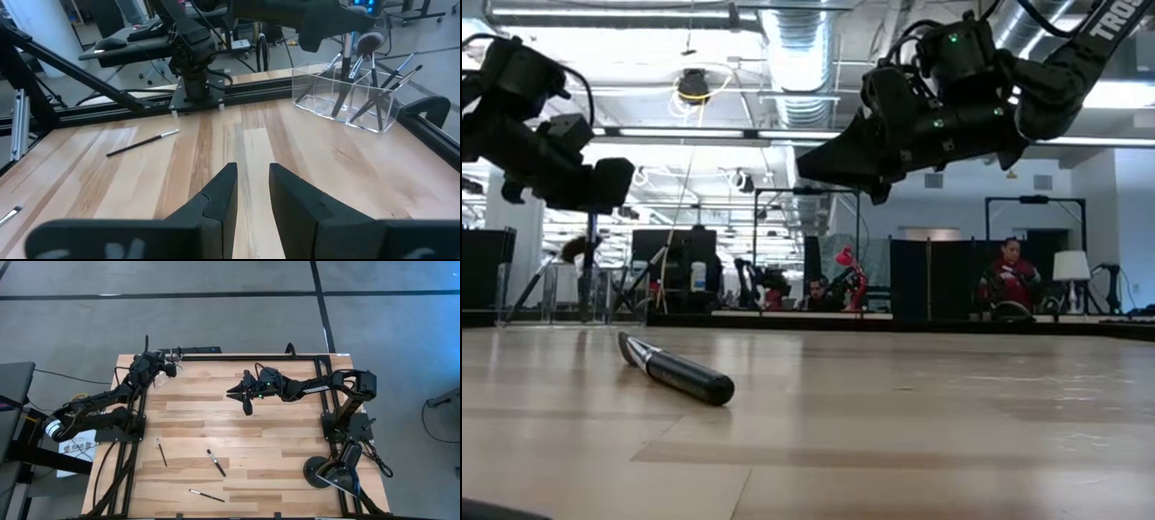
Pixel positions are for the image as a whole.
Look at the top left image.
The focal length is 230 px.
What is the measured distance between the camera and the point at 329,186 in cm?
30.7

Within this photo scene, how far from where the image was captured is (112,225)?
36mm

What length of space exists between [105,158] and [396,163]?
47.2cm

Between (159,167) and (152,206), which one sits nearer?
(152,206)

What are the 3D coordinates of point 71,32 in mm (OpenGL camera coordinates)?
(-2419, 1498, -3512)

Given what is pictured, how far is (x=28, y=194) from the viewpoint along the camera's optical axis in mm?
371

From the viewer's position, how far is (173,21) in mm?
440

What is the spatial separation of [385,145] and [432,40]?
3.78 m

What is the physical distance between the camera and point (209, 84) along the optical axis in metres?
0.52

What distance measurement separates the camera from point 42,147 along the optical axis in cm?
48.6

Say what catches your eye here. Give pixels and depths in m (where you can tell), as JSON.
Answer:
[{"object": "thin handle", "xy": [347, 57], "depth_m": 0.402}, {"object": "clear cup", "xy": [348, 97]}]

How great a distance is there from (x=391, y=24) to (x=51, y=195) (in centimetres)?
463.8

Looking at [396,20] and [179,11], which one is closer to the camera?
[179,11]

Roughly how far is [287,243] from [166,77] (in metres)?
3.40

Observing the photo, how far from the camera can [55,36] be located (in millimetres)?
3325

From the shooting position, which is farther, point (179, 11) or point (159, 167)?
point (179, 11)

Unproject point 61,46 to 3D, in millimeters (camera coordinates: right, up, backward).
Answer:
(-2491, 1228, -3401)

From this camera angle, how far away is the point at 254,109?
50.1 cm
